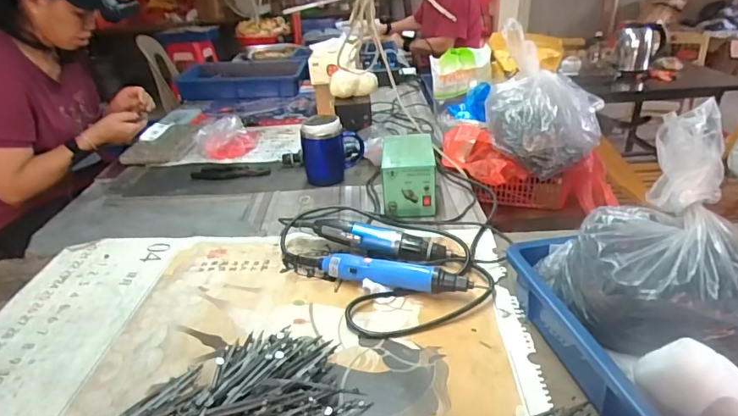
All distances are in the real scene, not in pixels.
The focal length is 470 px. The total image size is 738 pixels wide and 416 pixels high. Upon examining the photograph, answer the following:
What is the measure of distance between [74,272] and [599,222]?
2.332 feet

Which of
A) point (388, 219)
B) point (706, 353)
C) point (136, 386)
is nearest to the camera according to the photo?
point (706, 353)

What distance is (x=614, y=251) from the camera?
44.0 centimetres

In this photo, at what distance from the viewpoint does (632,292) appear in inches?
15.99

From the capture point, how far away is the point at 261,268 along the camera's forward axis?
0.705 m

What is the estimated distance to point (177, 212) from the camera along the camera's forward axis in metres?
0.886

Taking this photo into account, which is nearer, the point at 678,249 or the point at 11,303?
the point at 678,249

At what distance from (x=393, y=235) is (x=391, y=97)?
925 millimetres

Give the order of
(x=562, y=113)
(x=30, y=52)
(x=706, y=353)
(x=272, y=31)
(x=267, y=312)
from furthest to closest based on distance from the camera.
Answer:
1. (x=272, y=31)
2. (x=30, y=52)
3. (x=562, y=113)
4. (x=267, y=312)
5. (x=706, y=353)

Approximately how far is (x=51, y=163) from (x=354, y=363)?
93.5 cm

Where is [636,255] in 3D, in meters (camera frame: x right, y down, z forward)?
(0.242, 0.043, 0.431)

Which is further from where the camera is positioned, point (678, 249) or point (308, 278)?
point (308, 278)

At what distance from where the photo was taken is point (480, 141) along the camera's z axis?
0.976 m

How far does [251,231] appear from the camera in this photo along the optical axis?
80.5cm

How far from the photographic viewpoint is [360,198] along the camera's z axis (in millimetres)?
895

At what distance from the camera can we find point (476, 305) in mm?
608

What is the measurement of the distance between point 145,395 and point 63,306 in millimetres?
230

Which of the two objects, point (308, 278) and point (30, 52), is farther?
point (30, 52)

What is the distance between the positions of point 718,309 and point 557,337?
0.194m

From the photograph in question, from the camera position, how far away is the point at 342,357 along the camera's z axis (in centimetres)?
53.8

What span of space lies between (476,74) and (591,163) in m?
0.378

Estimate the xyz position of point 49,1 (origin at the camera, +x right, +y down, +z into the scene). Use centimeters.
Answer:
(-66.1, -42.7, 97.1)

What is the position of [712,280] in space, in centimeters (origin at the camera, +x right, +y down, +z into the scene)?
(28.0, 6.0, 39.1)
